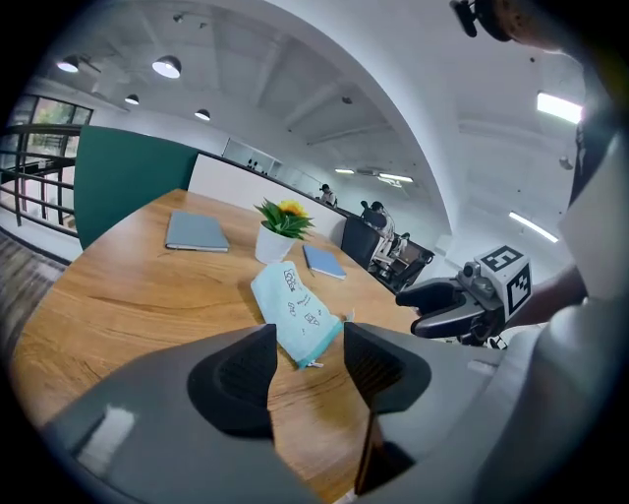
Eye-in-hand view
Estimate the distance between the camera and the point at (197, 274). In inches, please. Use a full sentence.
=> The point at (197, 274) sits 9.4 inches from the camera.
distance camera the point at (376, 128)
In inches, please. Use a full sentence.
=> The camera is separated from the point at (376, 128) by 95.8 inches.
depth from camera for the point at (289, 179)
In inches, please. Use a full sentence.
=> The point at (289, 179) is at a depth of 202.3 inches.
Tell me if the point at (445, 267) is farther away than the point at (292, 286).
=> yes
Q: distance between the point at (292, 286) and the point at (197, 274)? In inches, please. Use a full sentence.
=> Measured point to point, the point at (292, 286) and the point at (197, 274) are 7.3 inches apart.
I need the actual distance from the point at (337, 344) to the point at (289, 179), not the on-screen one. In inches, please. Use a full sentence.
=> The distance separating the point at (337, 344) and the point at (289, 179) is roughly 223.5 inches.
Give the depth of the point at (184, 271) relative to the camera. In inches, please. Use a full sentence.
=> The camera sees the point at (184, 271) at a depth of 8.9 inches.
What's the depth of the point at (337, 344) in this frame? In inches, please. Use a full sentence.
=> The z-distance from the camera to the point at (337, 344) is 9.8 inches.
